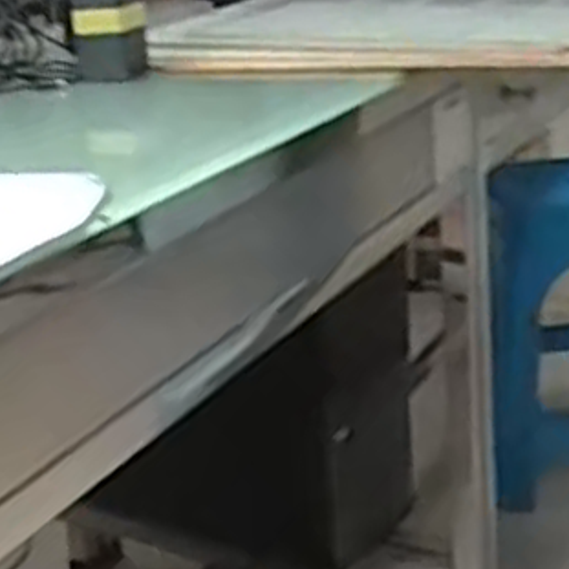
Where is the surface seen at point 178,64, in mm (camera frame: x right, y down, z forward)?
(-103, -214, 1176)

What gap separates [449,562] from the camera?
56.59 inches

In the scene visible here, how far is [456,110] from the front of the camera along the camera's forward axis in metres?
1.15

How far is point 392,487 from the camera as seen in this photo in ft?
4.79

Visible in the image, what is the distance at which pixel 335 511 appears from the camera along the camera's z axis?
1.45 meters

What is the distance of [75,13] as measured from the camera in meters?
1.11

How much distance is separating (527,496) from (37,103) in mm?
1047

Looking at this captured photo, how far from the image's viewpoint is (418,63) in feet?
3.51

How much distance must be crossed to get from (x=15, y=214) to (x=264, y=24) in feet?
1.88

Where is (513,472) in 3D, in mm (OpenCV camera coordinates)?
(344, 283, 1818)

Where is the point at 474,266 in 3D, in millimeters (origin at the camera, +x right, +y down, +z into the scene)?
(213, -21, 1348)

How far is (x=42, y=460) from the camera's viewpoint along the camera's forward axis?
2.217 ft

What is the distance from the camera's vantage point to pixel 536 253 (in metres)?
1.80

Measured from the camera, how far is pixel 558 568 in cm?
183.0
